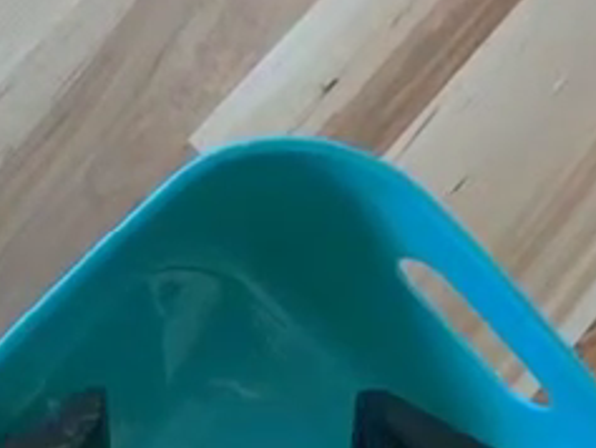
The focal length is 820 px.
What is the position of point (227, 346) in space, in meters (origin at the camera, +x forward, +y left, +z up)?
(0.219, 0.019, -0.033)

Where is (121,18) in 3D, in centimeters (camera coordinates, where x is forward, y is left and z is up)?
(21.2, 4.6, 5.3)

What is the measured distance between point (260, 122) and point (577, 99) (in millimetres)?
103

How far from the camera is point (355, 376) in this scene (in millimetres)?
229

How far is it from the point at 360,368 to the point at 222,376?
0.126 ft

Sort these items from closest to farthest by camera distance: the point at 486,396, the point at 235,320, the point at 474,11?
1. the point at 486,396
2. the point at 235,320
3. the point at 474,11

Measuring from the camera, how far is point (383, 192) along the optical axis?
15.7cm

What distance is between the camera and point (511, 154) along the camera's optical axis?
258 millimetres

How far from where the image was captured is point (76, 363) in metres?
0.202

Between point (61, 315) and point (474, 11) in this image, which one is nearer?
point (61, 315)

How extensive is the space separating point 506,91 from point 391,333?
91mm

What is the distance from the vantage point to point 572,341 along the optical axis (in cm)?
26.6

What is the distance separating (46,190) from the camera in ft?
0.668

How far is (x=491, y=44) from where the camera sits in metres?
0.256

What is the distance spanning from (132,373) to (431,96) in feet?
0.384

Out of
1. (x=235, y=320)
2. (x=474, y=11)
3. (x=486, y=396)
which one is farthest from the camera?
(x=474, y=11)

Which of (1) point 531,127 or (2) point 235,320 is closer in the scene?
(2) point 235,320

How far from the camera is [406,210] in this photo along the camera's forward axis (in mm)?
157

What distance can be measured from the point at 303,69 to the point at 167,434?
0.349 ft

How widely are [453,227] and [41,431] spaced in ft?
0.298

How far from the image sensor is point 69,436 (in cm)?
8.4

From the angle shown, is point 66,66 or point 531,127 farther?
point 531,127

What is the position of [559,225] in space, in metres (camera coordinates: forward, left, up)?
(0.265, -0.078, -0.001)
